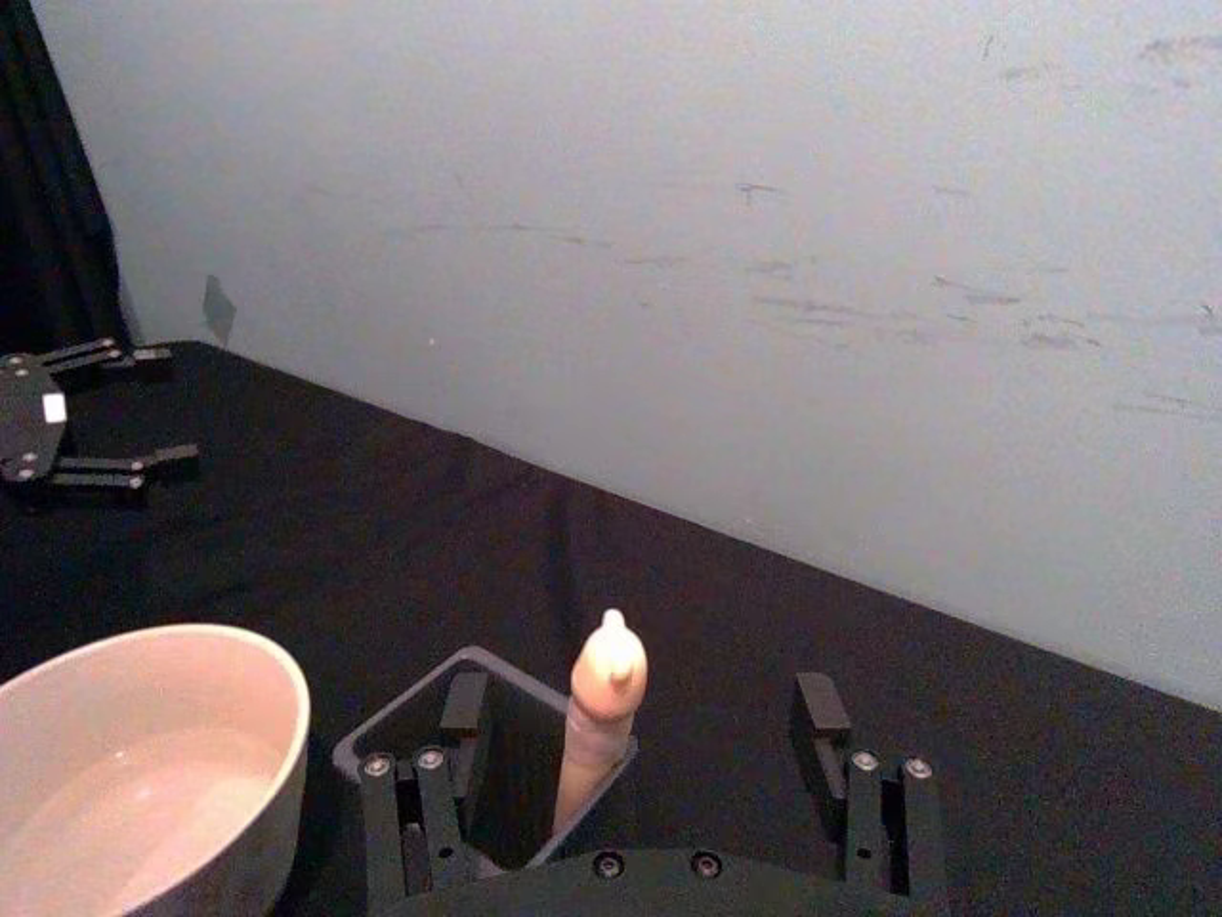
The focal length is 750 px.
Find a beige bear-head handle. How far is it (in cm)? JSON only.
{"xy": [606, 692], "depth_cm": 16.7}
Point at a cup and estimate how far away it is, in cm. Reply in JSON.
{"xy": [142, 767], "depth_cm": 31.1}
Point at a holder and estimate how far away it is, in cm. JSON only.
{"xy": [411, 723], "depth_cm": 21.1}
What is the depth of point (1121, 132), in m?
0.304
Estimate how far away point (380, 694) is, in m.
0.370
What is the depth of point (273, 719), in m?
0.301
